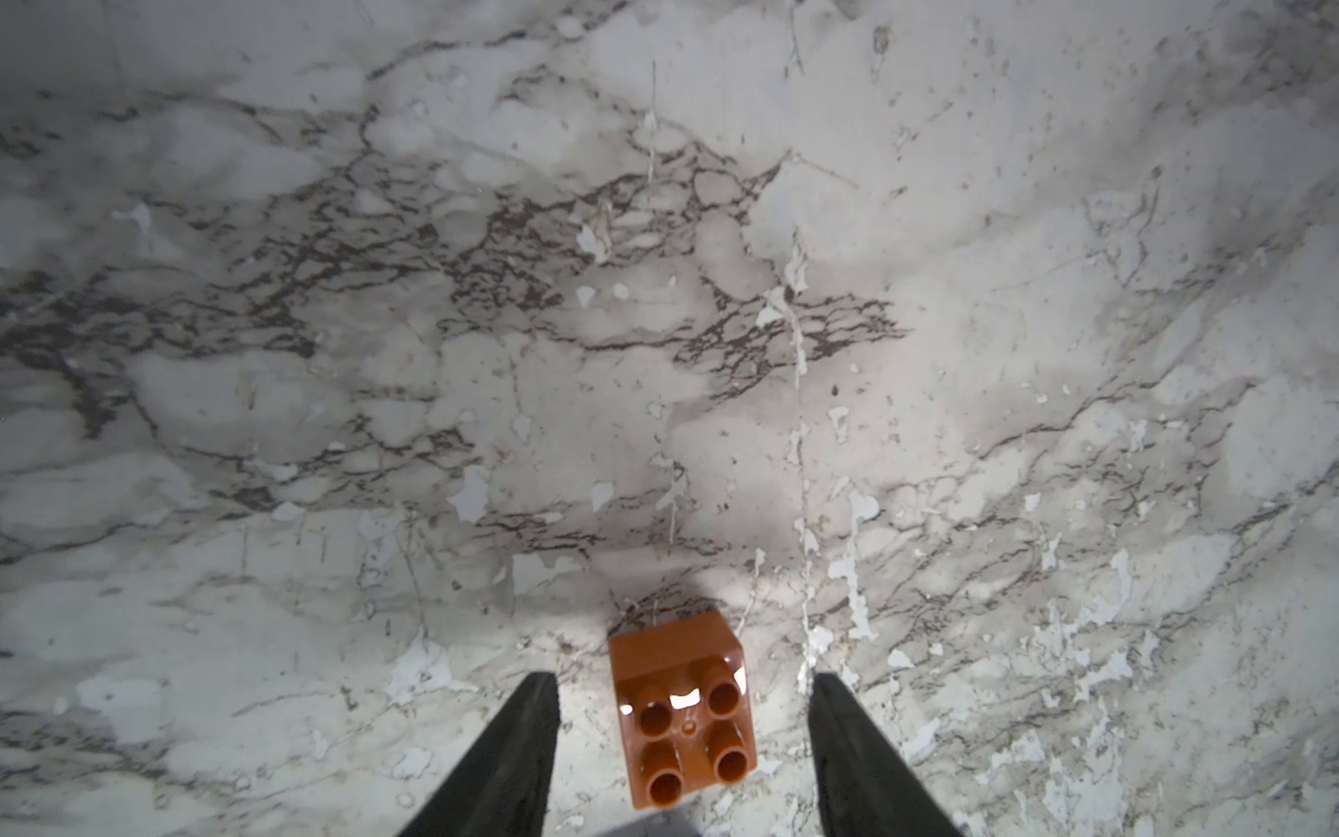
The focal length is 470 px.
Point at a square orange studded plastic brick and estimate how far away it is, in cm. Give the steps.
Pixel: (681, 684)
Edges: (619, 720), (748, 700)
Size in pixels = sqrt((748 - 619)**2 + (720 - 700)**2) = 131 px
Real size ~ 2.9 cm
Depth = focal length * real size / size in pixels = 470 * 2.9 / 131 = 10.4 cm
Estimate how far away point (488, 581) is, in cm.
12.1
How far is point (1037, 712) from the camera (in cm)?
16.6
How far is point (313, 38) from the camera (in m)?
0.103
